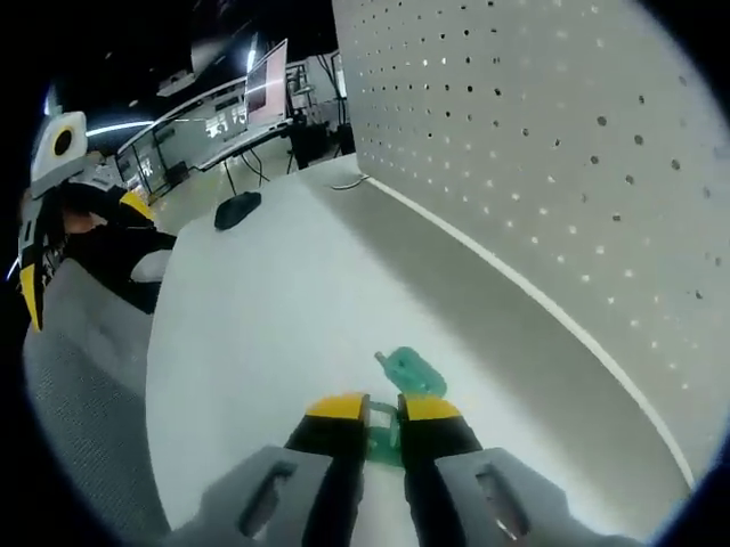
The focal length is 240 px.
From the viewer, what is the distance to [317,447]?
0.061 m

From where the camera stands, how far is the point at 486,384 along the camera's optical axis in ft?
0.448

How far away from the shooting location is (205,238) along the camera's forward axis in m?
0.329

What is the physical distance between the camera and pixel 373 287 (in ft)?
0.685

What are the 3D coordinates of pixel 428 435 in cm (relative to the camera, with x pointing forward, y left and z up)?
(7.0, -1.7, -5.4)

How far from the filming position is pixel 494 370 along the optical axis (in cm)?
14.2

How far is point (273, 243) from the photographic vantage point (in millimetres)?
280

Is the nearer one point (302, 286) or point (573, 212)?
point (573, 212)

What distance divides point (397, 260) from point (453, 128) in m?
0.135

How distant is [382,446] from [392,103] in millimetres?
310

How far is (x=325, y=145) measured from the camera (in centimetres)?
335.6

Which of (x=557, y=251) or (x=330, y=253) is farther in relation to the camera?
(x=330, y=253)

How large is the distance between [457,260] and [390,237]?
77mm

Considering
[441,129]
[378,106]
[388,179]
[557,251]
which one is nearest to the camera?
[557,251]

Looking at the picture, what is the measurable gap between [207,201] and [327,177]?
3.297 meters

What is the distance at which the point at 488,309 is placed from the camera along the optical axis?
0.584 feet

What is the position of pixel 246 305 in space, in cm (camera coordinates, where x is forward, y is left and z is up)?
(21.0, 12.9, -2.5)

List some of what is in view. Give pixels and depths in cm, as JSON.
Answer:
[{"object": "pegboard", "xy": [548, 148], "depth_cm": 10.8}]
